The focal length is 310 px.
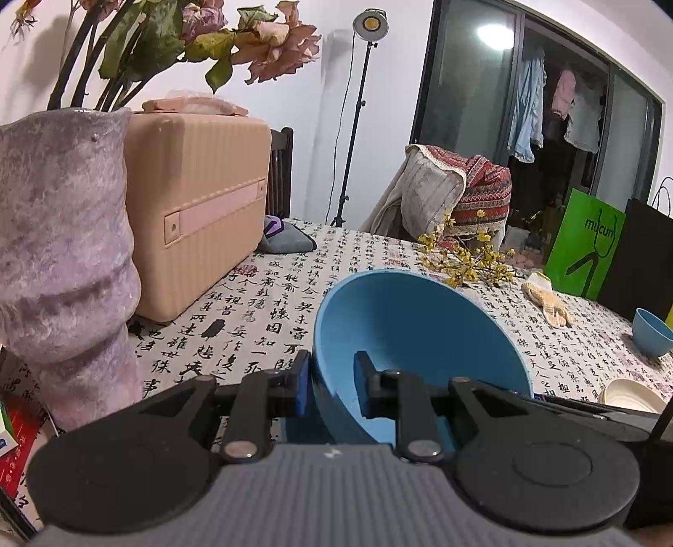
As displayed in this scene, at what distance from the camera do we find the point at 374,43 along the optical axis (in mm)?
1397

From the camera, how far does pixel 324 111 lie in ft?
5.636

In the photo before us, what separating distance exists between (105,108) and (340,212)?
1.747 metres

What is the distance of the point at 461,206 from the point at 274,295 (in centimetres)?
97.8

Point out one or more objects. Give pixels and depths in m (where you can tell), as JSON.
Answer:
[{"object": "large blue bowl", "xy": [403, 319], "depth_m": 0.228}, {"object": "small blue bowl", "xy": [651, 332]}]

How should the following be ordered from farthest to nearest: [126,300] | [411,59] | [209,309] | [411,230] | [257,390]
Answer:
[411,59]
[411,230]
[209,309]
[126,300]
[257,390]

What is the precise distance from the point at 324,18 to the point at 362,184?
1.032m

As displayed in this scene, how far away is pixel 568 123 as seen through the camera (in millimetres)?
2162

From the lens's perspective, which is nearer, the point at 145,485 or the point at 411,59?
the point at 145,485

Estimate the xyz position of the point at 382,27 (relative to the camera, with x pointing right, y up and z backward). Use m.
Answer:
(0.260, 1.341, -1.261)

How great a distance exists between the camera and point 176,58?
0.519ft

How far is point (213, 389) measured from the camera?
8.9 cm

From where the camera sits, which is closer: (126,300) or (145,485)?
(145,485)

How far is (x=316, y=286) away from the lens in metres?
0.493

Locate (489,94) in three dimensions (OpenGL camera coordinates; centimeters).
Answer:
(108.9, 129.3, -171.9)

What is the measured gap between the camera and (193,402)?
0.253ft

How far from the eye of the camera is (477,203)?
114.1 centimetres

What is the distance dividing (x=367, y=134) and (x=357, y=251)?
4.390ft
